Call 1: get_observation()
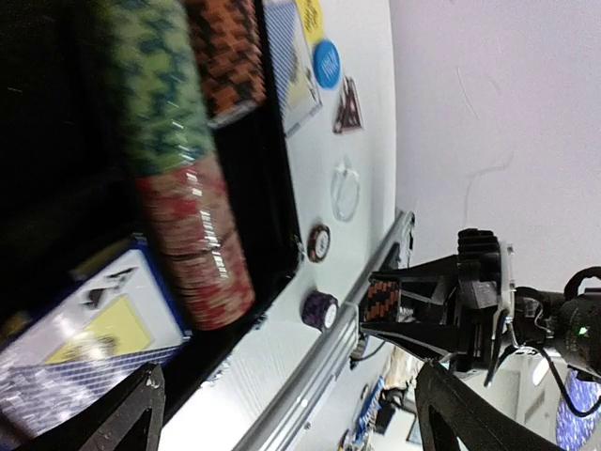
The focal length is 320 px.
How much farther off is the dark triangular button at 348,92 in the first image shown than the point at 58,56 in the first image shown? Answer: ~0.244 m.
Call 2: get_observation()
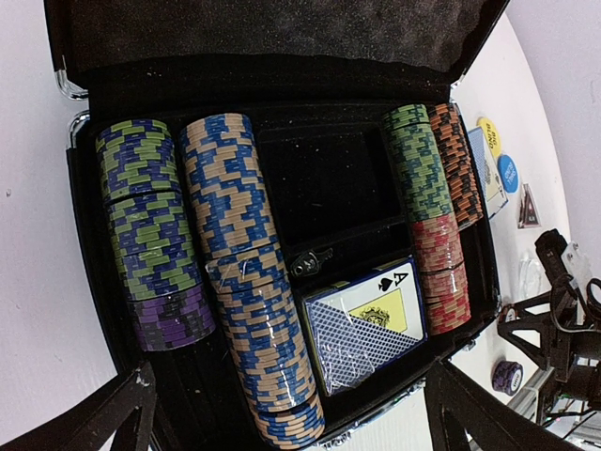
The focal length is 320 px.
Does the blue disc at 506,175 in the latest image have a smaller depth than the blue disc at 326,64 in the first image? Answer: Nope.
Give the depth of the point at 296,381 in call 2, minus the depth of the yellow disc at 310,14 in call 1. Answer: -0.093 m.
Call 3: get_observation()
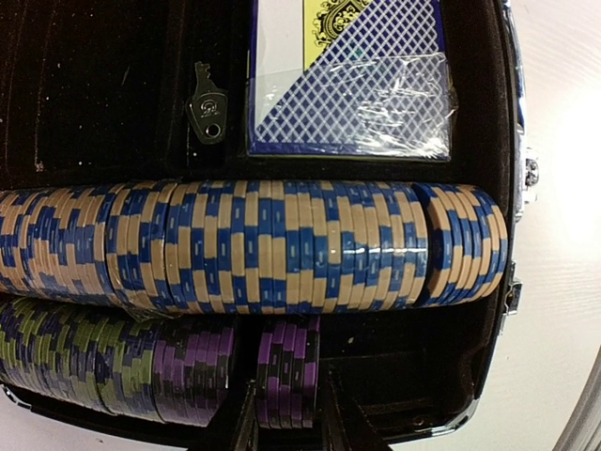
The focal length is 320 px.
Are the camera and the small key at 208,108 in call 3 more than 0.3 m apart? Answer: Nope.
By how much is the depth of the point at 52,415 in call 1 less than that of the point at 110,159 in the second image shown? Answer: 0.039 m.
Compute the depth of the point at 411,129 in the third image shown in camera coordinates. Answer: ~0.092 m.
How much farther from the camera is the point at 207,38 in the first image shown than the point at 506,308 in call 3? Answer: 0.025 m.
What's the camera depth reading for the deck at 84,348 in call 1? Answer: ~0.103 m.
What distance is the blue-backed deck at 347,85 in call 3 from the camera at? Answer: ~0.090 m.
